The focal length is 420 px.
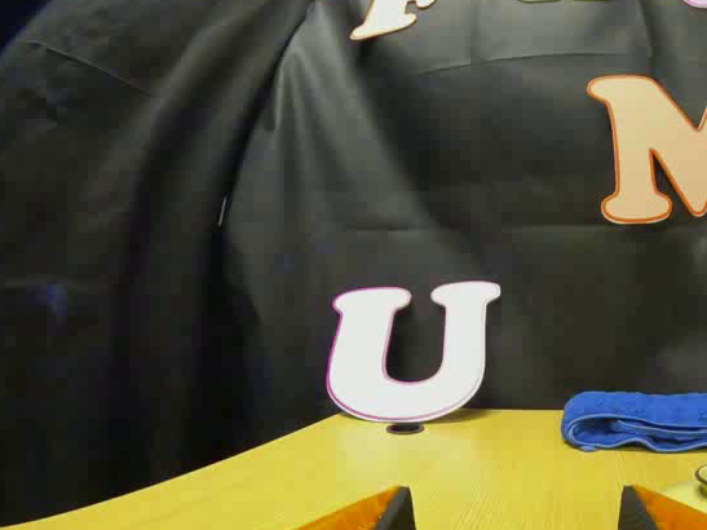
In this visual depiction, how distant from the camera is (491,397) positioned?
66.5 cm

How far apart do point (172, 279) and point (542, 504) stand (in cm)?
66.1

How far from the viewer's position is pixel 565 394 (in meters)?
0.599

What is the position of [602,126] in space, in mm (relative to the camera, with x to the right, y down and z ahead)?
(414, -300, 603)

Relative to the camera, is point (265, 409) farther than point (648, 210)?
Yes

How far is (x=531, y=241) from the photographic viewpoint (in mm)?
653

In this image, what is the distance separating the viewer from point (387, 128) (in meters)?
0.815

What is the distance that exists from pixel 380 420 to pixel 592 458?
32.2 cm

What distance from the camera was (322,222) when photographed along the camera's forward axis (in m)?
0.801

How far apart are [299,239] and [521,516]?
25.34 inches

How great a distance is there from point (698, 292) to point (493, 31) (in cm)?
74.1

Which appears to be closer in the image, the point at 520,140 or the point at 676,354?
the point at 676,354

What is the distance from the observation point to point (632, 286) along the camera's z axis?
1.821 feet

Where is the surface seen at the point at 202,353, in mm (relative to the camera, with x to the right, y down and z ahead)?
(-283, 162, 698)

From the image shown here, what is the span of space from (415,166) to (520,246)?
27.2 cm

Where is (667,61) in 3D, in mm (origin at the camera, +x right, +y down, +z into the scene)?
(541, -490, 546)

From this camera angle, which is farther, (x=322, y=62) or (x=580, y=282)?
(x=322, y=62)

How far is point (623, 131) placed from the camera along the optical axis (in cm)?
57.4

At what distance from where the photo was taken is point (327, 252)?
78.5cm

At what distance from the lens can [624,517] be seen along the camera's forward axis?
0.321 feet

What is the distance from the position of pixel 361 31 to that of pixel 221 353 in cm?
88.0
